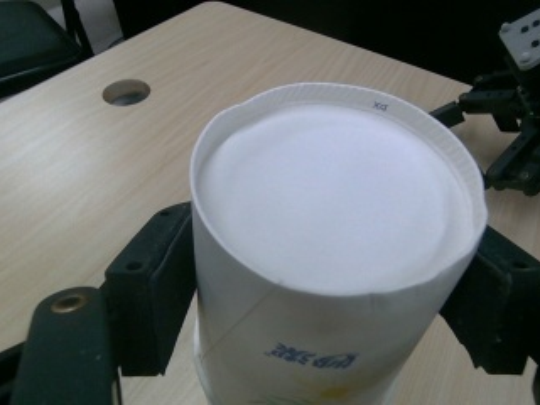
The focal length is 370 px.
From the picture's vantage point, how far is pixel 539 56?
0.232m

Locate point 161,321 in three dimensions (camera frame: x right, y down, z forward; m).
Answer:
(-0.022, 0.024, 0.073)

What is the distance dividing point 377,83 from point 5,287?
1.316 feet

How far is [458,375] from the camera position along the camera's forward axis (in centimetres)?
22.2

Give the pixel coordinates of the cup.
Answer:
[329,245]

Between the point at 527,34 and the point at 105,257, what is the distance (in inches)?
13.00

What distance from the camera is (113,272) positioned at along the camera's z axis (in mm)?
69

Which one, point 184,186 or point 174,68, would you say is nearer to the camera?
point 184,186

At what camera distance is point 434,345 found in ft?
0.767

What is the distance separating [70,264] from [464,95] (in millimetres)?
361

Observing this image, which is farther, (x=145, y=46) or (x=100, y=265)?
(x=145, y=46)

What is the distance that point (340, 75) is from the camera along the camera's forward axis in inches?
16.94

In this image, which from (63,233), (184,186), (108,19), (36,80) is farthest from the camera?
(108,19)

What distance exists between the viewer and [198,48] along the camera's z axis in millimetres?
454

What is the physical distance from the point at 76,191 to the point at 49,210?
2.4 cm

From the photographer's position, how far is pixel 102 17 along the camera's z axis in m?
1.480

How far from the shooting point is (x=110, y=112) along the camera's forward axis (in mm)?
365

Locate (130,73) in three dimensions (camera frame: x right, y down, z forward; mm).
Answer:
(-156, -145, 412)
